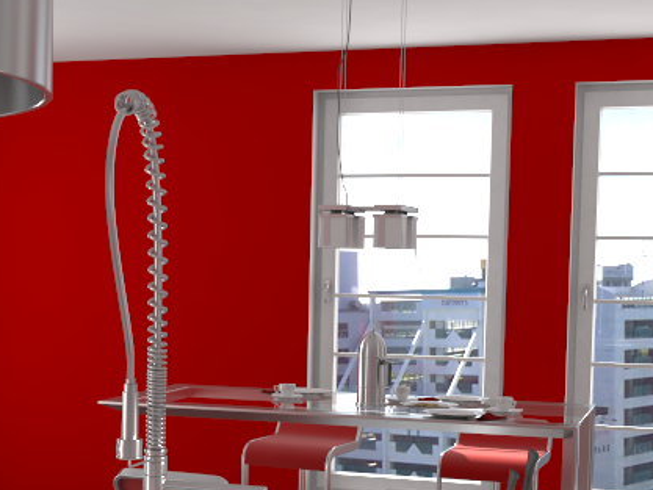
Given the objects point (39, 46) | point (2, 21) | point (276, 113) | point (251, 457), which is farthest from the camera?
point (276, 113)

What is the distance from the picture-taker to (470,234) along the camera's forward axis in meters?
7.15

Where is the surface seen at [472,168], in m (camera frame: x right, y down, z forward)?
(0.72, -0.38, 7.16)

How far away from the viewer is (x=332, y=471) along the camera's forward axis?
7308 mm

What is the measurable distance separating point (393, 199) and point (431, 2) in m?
1.55

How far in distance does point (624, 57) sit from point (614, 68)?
0.21ft

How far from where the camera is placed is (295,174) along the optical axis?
7.26m

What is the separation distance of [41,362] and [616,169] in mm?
3211

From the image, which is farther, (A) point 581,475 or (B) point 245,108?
(B) point 245,108

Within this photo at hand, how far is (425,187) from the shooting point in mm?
7215

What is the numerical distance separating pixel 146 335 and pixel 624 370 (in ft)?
8.12

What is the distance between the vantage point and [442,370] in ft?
23.5

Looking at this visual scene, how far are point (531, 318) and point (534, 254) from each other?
31 centimetres

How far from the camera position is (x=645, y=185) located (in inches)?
273

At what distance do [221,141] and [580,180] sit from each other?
1.84m

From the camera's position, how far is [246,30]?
21.7 ft

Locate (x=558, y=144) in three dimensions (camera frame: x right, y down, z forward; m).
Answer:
(1.11, -0.48, 6.93)

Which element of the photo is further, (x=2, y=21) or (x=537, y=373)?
(x=537, y=373)

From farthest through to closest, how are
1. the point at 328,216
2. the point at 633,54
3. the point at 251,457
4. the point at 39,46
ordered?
the point at 633,54, the point at 251,457, the point at 328,216, the point at 39,46

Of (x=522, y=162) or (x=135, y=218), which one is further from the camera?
(x=135, y=218)

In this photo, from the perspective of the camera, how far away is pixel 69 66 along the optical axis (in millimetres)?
7602

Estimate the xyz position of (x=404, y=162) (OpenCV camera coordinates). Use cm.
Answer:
(39, -42, 724)

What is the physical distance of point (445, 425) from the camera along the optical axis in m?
4.71
